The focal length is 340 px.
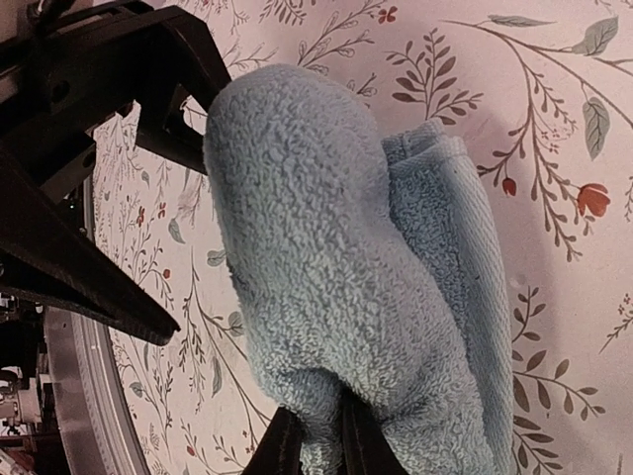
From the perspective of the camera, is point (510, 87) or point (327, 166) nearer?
point (327, 166)

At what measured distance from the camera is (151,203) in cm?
27.0

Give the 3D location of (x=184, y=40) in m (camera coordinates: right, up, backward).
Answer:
(-0.050, 0.073, -0.105)

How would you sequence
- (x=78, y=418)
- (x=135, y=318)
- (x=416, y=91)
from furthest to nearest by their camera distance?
(x=78, y=418) → (x=416, y=91) → (x=135, y=318)

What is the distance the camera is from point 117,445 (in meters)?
0.286

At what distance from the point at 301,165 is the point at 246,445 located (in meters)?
0.162

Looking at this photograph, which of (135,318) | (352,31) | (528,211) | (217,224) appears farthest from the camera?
(217,224)

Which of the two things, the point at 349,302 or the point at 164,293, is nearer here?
the point at 349,302

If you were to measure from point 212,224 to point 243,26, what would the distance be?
0.521 ft

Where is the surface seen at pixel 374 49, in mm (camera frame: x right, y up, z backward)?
(27, 90, -146)

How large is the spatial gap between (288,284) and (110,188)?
1.264 feet

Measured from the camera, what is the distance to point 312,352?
8.1 centimetres

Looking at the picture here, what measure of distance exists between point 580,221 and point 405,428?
84 mm

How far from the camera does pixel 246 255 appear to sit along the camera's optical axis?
0.088 meters

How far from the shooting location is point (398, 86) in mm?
136

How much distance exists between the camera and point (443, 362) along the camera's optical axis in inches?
3.15

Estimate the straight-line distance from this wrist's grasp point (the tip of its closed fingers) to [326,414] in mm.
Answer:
17

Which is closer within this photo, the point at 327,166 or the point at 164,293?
the point at 327,166

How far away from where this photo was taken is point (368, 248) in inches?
3.14

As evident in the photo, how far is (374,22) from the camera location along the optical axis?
0.488ft

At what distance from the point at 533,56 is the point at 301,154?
10.1 cm

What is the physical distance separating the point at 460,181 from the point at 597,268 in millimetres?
55

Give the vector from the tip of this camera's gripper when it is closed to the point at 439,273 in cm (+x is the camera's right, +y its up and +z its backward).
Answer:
(3.8, 4.0, -1.1)

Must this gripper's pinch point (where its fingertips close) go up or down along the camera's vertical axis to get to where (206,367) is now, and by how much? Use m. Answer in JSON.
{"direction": "down", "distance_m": 0.030}

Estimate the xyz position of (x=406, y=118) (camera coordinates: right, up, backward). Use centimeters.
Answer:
(3.7, 4.9, -13.2)

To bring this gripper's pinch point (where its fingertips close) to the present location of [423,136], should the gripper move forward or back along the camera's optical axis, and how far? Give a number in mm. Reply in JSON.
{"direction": "forward", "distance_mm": 23}

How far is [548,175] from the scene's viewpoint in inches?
3.73
